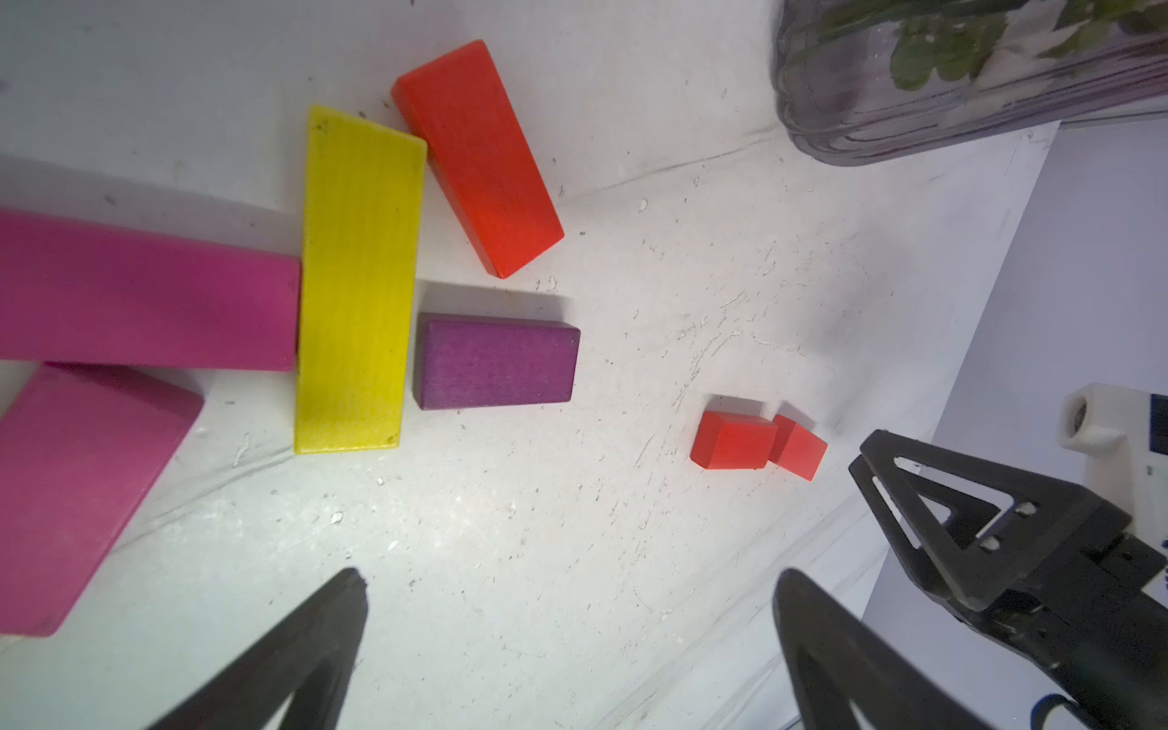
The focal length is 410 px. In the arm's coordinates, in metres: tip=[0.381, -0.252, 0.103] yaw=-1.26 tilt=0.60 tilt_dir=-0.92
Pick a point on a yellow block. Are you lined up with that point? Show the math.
Yellow block: at (367, 163)
Going straight down, the gripper lands at: (462, 446)
Gap right in the image ≈ -0.025 m
Gap up in the image ≈ 0.092 m
Image right, in the arm's axes = (cos(yaw), sin(yaw)) = (cos(-1.26), sin(-1.26)) = (0.306, -0.952)
Image up, in the arm's axes = (-sin(yaw), cos(yaw)) = (0.952, 0.306)
Move = gap right × image right + gap up × image up = -0.025 × (0.306, -0.952) + 0.092 × (0.952, 0.306) = (0.080, 0.052) m
New position = tip + move = (0.381, -0.252) + (0.080, 0.052) = (0.461, -0.200) m
Length of the move = √(0.080² + 0.052²) = 0.095 m
Lined up (within 0.02 m)? 0.095 ≥ 0.02, so no
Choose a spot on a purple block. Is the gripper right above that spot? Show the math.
Purple block: at (493, 361)
Going straight down, the gripper lands at: (462, 446)
Gap right in the image ≈ 0.008 m
Gap up in the image ≈ 0.035 m
Image right, in the arm's axes = (cos(yaw), sin(yaw)) = (cos(-1.26), sin(-1.26)) = (0.306, -0.952)
Image up, in the arm's axes = (-sin(yaw), cos(yaw)) = (0.952, 0.306)
Move = gap right × image right + gap up × image up = 0.008 × (0.306, -0.952) + 0.035 × (0.952, 0.306) = (0.036, 0.003) m
New position = tip + move = (0.381, -0.252) + (0.036, 0.003) = (0.417, -0.249) m
Length of the move = √(0.036² + 0.003²) = 0.036 m
Lined up (within 0.02 m)? 0.036 ≥ 0.02, so no
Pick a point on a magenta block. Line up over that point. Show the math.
Magenta block: at (107, 295)
Going straight down, the gripper lands at: (462, 446)
Gap right in the image ≈ -0.080 m
Gap up in the image ≈ 0.064 m
Image right, in the arm's axes = (cos(yaw), sin(yaw)) = (cos(-1.26), sin(-1.26)) = (0.306, -0.952)
Image up, in the arm's axes = (-sin(yaw), cos(yaw)) = (0.952, 0.306)
Move = gap right × image right + gap up × image up = -0.080 × (0.306, -0.952) + 0.064 × (0.952, 0.306) = (0.036, 0.096) m
New position = tip + move = (0.381, -0.252) + (0.036, 0.096) = (0.417, -0.156) m
Length of the move = √(0.036² + 0.096²) = 0.103 m
Lined up before the move (within 0.02 m)? 0.103 ≥ 0.02, so no
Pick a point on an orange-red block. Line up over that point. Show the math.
Orange-red block: at (452, 100)
Going straight down, the gripper lands at: (462, 446)
Gap right in the image ≈ -0.001 m
Gap up in the image ≈ 0.109 m
Image right, in the arm's axes = (cos(yaw), sin(yaw)) = (cos(-1.26), sin(-1.26)) = (0.306, -0.952)
Image up, in the arm's axes = (-sin(yaw), cos(yaw)) = (0.952, 0.306)
Move = gap right × image right + gap up × image up = -0.001 × (0.306, -0.952) + 0.109 × (0.952, 0.306) = (0.103, 0.034) m
New position = tip + move = (0.381, -0.252) + (0.103, 0.034) = (0.484, -0.218) m
Length of the move = √(0.103² + 0.034²) = 0.108 m
Lined up before the move (within 0.02 m)? 0.108 ≥ 0.02, so no
